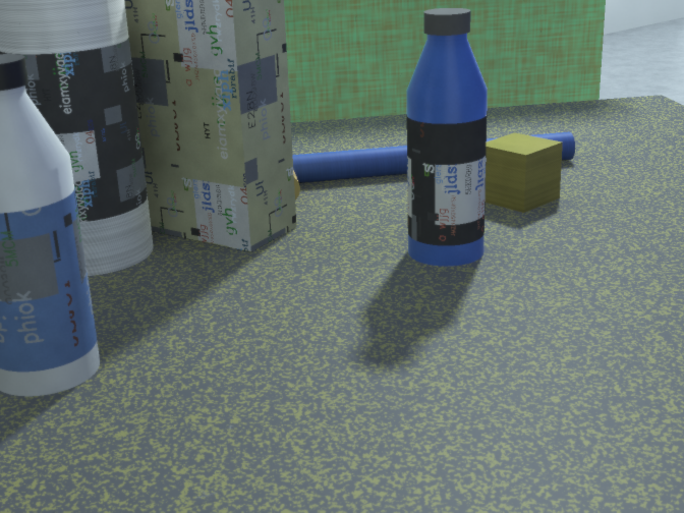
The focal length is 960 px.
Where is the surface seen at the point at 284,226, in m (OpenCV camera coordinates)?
(-0.044, -0.023, 0.730)

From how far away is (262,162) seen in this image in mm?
691

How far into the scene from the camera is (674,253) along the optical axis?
2.197 ft

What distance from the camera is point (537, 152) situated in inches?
29.48

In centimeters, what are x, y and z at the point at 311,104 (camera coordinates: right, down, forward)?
(-3.9, -19.7, 125.1)

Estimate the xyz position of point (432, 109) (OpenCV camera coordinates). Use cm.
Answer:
(5.8, -9.5, 62.5)

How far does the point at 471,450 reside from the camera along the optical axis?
1.498 feet

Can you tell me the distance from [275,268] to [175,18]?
0.608ft

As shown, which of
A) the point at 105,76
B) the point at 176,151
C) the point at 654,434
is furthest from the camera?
the point at 176,151

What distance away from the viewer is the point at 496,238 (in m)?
0.708

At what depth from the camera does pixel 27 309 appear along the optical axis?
0.498 meters

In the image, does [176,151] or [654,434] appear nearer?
[654,434]

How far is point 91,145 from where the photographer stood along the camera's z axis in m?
0.639

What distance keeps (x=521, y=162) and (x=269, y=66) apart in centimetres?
20.9

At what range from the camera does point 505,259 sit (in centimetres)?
67.2

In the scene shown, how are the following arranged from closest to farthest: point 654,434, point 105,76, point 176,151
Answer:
point 654,434
point 105,76
point 176,151

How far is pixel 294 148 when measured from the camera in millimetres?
955

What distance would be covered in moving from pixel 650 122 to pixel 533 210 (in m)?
0.300

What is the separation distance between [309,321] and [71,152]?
7.82 inches

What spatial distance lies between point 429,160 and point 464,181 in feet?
0.091

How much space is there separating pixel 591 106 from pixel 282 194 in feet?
1.587
